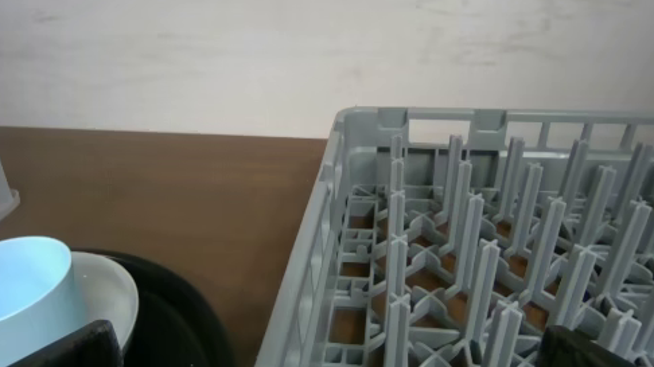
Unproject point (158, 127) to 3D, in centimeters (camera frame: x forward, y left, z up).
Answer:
(68.1, 26.4, 8.8)

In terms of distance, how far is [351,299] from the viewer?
33.0 centimetres

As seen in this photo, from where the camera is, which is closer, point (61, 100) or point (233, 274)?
point (233, 274)

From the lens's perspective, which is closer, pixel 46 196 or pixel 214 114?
pixel 46 196

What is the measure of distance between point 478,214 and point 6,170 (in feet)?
1.997

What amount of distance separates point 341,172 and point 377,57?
263mm

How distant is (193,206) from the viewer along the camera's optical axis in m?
0.488

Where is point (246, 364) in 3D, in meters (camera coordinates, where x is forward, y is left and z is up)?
(0.300, 0.055, -0.125)

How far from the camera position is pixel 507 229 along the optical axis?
0.417 metres

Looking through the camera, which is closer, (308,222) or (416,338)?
(308,222)

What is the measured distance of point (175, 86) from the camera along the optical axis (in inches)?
25.31

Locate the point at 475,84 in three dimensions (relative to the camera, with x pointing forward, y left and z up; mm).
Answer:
(574, -196, 131)

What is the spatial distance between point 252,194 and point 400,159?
0.598 ft

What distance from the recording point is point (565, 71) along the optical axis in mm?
549

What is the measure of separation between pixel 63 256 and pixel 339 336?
18.5 cm

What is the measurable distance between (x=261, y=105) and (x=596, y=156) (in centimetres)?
42.5

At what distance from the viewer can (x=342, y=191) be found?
0.396 metres

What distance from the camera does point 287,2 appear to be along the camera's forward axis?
562 mm

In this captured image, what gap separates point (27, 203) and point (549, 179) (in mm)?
571

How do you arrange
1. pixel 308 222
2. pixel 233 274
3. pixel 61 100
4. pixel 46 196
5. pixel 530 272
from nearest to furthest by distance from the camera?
pixel 308 222, pixel 530 272, pixel 233 274, pixel 46 196, pixel 61 100

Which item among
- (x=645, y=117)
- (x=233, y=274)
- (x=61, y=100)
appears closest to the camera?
(x=233, y=274)

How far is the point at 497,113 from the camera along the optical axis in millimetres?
429

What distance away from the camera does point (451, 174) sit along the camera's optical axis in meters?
0.410
